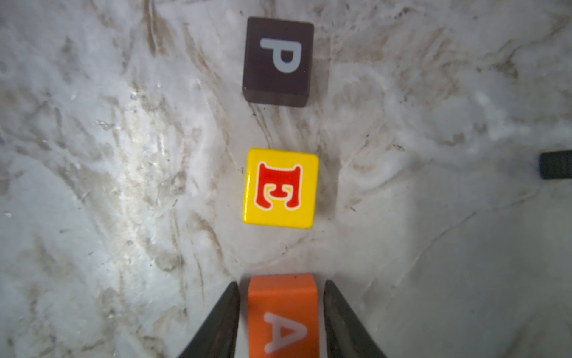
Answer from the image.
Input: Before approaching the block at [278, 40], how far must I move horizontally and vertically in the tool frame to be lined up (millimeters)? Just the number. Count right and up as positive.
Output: (-2, 98)
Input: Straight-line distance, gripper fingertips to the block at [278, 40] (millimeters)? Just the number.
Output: 106
